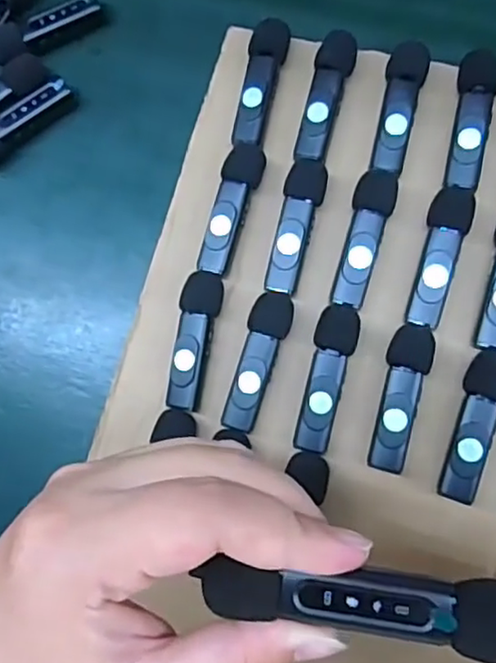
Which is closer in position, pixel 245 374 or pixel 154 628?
pixel 154 628

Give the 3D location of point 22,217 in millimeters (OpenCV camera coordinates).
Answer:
(-122, -62, 335)

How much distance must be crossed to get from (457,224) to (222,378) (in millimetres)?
130

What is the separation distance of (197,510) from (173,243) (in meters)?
0.180

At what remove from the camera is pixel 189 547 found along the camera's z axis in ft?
0.505

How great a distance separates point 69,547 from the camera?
153mm

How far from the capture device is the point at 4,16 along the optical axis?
0.332 metres

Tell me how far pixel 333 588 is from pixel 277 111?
0.231m

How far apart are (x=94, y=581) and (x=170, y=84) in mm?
259

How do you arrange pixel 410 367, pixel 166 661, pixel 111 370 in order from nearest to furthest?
pixel 166 661
pixel 410 367
pixel 111 370

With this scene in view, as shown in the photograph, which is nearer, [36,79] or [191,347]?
[191,347]

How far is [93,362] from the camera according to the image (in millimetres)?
317

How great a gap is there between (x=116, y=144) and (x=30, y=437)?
0.517 feet

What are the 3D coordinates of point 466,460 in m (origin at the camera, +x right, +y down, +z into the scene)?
(0.092, 0.054, 0.275)

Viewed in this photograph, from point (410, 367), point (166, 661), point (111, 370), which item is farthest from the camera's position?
point (111, 370)

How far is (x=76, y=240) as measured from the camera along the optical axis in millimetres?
328

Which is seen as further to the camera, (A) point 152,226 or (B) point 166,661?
(A) point 152,226

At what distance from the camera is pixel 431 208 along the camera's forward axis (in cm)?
29.5

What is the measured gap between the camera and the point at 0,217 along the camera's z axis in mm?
336

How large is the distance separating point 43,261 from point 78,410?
8.1 cm

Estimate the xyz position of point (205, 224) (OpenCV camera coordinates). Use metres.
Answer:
(-0.020, -0.052, 0.303)

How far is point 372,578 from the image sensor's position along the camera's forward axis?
6.71 inches

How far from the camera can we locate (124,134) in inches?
13.00
